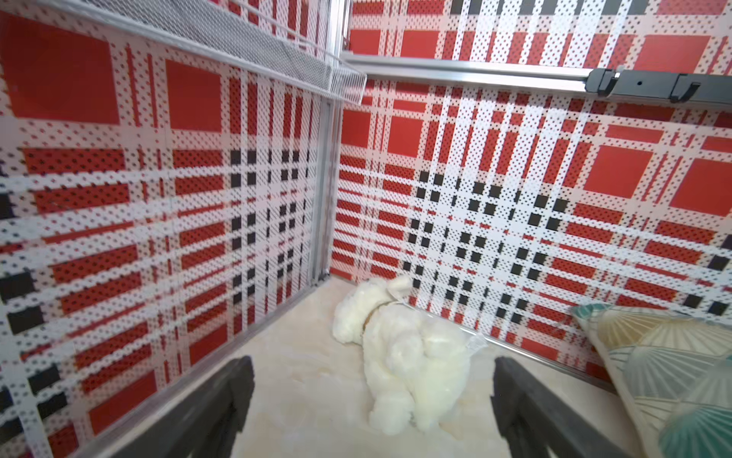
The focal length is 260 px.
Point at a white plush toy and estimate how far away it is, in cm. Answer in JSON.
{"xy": [403, 349], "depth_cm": 30.3}
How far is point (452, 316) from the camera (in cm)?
57.9
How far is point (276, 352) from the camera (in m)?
0.41
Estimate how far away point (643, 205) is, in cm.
39.9
